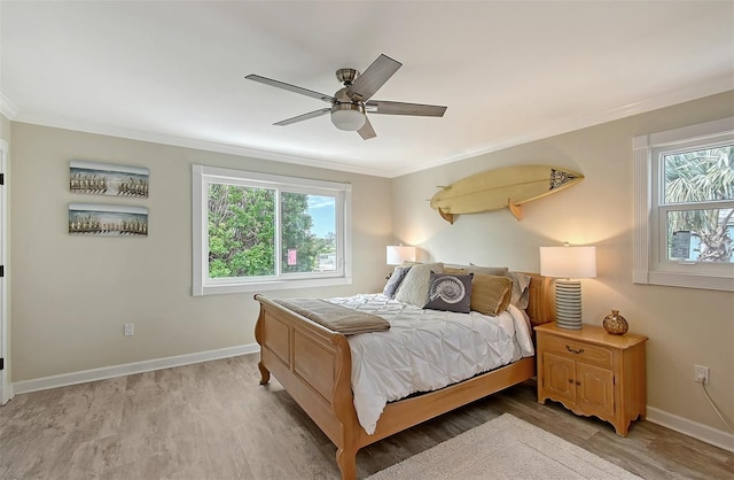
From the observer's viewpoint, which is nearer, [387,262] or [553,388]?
[553,388]

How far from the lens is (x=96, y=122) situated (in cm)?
325

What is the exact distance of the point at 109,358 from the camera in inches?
134

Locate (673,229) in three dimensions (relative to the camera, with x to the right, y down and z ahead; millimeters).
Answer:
(2371, -84, 2604)

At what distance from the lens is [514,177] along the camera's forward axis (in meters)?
3.54

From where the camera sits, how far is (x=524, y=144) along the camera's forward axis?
3.54 m

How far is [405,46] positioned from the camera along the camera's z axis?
1976 mm

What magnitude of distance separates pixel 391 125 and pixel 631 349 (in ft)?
8.90

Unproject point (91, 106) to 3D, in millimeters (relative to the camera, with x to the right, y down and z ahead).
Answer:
(-2345, -1136, 2863)

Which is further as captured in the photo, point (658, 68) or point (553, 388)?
point (553, 388)

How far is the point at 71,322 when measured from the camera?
323 cm

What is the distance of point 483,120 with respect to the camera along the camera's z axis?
124 inches

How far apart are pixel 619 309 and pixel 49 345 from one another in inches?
201

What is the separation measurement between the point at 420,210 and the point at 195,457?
379 centimetres

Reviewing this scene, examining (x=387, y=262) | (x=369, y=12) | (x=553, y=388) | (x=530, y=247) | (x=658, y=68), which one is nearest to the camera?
(x=369, y=12)

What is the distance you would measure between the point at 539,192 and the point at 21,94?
4500 mm

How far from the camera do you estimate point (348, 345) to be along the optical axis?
197 centimetres

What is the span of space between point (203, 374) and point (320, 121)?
281 cm

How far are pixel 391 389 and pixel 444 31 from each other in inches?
82.7

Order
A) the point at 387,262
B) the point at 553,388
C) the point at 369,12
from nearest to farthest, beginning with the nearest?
1. the point at 369,12
2. the point at 553,388
3. the point at 387,262

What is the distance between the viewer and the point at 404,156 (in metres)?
4.46

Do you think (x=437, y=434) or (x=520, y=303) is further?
(x=520, y=303)

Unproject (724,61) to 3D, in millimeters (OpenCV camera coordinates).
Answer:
(2272, -1134, 2143)
